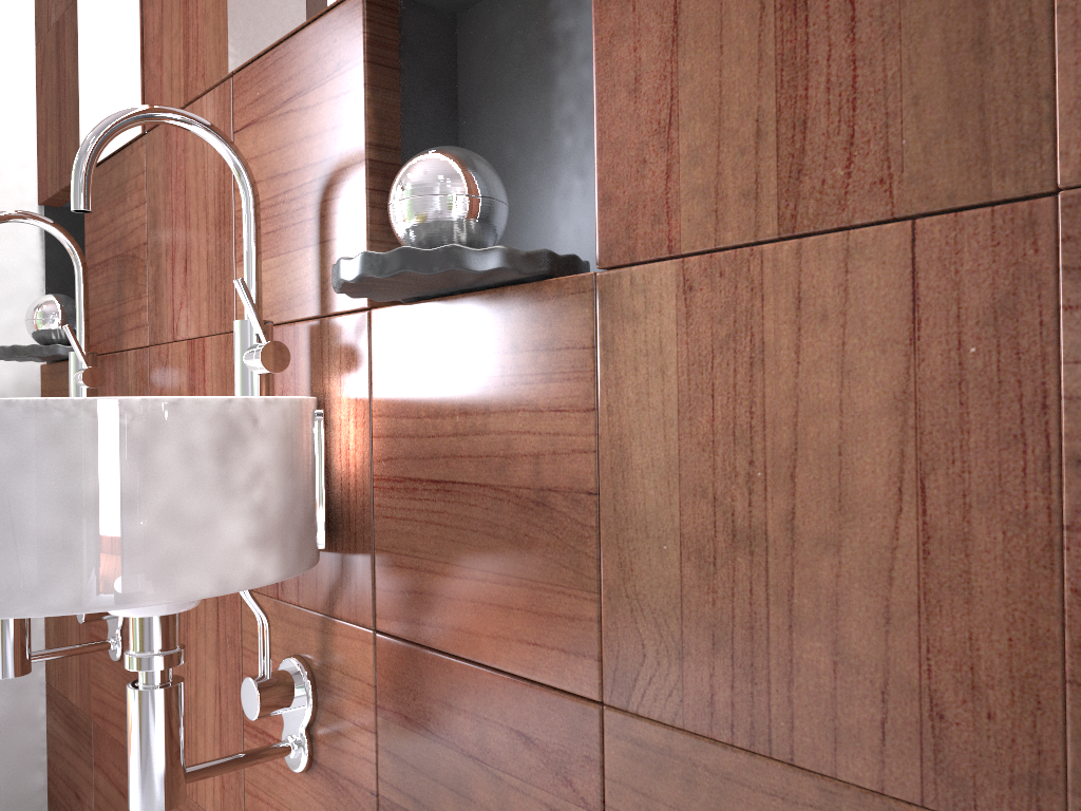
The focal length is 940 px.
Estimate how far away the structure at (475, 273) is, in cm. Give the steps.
Edges: (331, 276), (589, 268)
Actual size ≈ 22.4 cm
Size in pixels = √((589 - 331)² + (276 - 268)²) = 258 px
Distance from the camera = focal length · actual size / size in pixels = 940 · 22.4 / 258 = 81.6 cm
